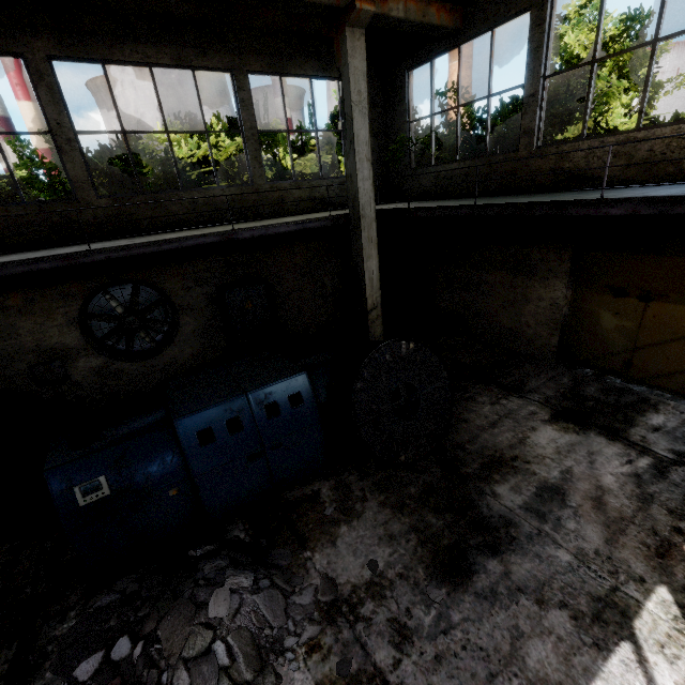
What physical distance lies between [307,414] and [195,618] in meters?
2.85

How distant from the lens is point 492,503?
5.16 metres

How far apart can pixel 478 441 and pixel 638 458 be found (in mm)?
2453

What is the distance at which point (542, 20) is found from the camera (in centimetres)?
687

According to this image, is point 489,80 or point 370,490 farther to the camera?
point 489,80

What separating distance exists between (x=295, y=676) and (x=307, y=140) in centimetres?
1661

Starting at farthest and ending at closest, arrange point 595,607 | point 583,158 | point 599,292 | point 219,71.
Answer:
point 219,71
point 599,292
point 583,158
point 595,607

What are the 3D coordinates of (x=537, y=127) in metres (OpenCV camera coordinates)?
(4.31, -4.73, 7.55)

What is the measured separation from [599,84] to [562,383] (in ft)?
37.9

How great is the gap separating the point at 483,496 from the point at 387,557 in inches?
70.8

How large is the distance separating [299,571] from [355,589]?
79 centimetres

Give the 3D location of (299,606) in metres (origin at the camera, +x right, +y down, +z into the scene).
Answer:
(-0.52, 3.17, 4.12)

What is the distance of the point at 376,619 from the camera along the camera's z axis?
12.9 ft

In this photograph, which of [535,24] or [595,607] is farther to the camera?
[535,24]

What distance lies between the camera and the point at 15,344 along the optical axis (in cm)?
775

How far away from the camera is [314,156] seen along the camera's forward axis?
14.2 metres

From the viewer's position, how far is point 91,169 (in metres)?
19.0

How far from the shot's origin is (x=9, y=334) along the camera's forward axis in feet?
25.1

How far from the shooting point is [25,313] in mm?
7688

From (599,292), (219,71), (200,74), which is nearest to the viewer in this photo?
(599,292)

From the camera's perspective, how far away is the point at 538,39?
23.0 feet

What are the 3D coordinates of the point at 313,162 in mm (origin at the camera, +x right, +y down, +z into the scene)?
(-1179, -7224, 13719)

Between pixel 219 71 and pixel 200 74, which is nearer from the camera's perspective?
pixel 219 71
